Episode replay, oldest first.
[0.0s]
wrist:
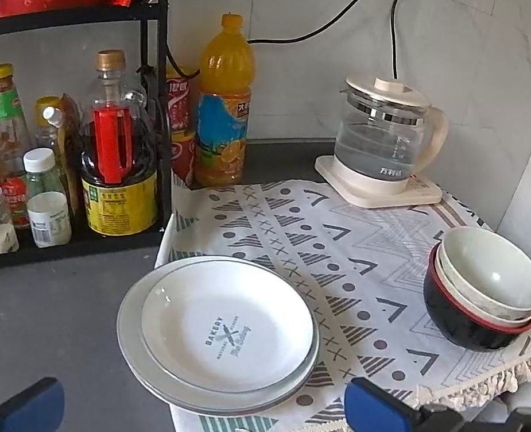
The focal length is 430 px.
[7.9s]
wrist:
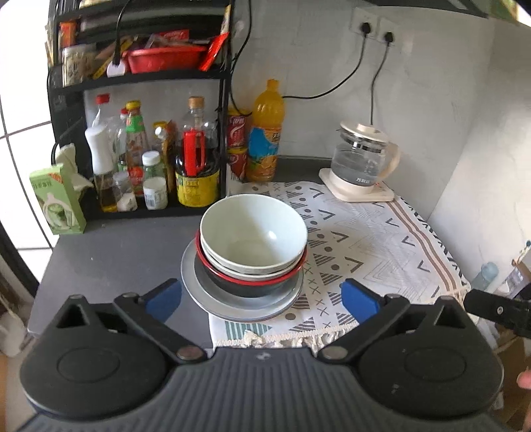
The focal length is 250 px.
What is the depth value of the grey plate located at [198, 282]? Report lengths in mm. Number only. 360
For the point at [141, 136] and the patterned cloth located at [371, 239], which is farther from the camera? patterned cloth located at [371, 239]
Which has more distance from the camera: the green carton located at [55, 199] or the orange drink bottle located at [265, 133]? orange drink bottle
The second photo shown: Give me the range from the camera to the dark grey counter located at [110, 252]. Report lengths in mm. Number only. 438
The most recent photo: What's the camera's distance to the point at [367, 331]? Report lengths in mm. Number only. 70
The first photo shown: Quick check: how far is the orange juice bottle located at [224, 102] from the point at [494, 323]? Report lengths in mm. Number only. 471
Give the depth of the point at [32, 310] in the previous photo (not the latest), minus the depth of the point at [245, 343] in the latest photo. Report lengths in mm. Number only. 105
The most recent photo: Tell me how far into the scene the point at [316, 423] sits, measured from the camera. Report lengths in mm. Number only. 37
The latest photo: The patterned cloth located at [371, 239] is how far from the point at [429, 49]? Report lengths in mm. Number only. 718
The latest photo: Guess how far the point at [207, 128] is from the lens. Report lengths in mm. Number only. 464
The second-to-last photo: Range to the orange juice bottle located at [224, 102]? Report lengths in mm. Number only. 625
